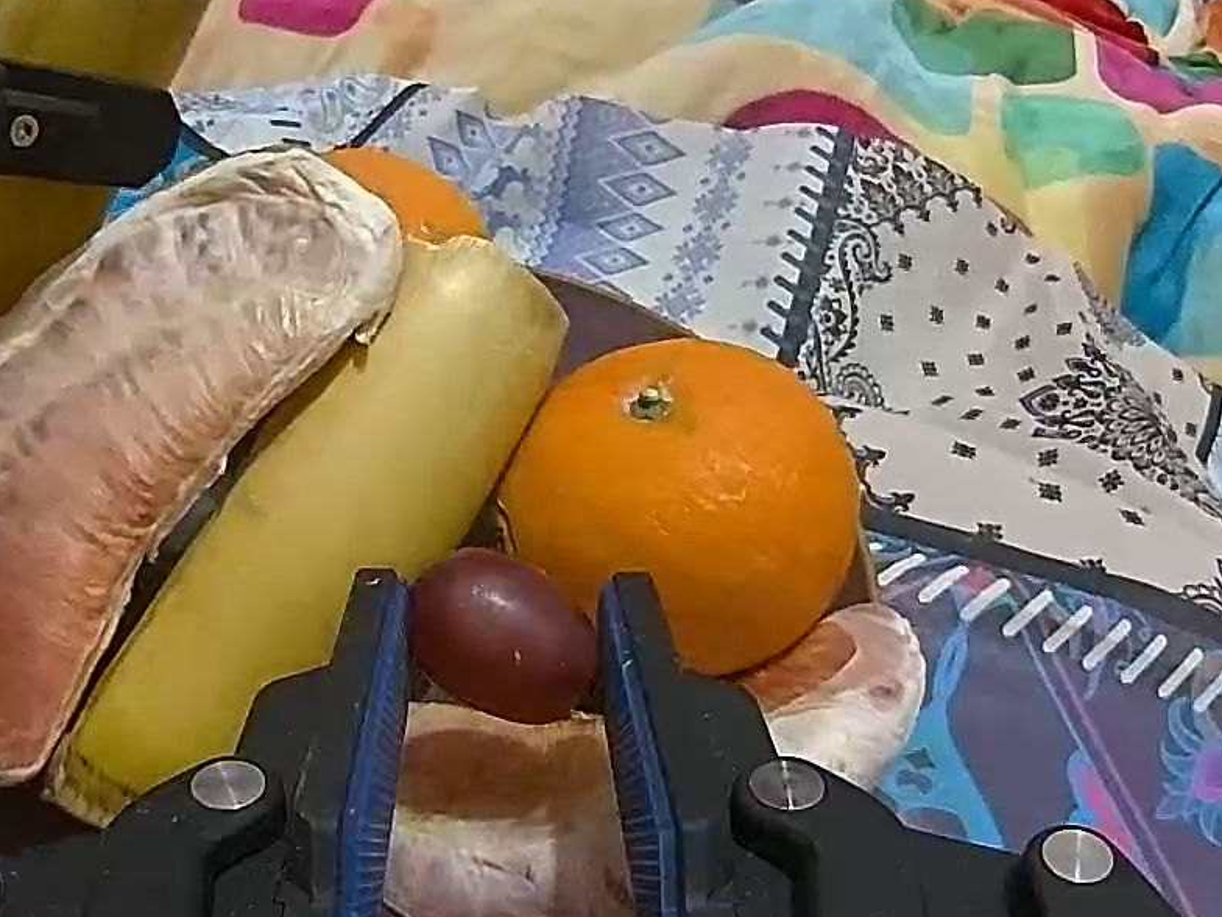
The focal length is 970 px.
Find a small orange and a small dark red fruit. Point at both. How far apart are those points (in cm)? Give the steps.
Small orange: pixel (689, 459), depth ≈ 14.5 cm
Small dark red fruit: pixel (499, 635), depth ≈ 11.2 cm
Difference across the image ≈ 3.4 cm
Depth difference = 14.5 - 11.2 = 3.3 cm
Straight-line distance = √(difference across the image² + depth difference²) = √(3.4² + 3.3²) = 4.7 cm
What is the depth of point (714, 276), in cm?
33.8
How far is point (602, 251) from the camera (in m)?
0.374
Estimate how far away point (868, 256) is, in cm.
31.8
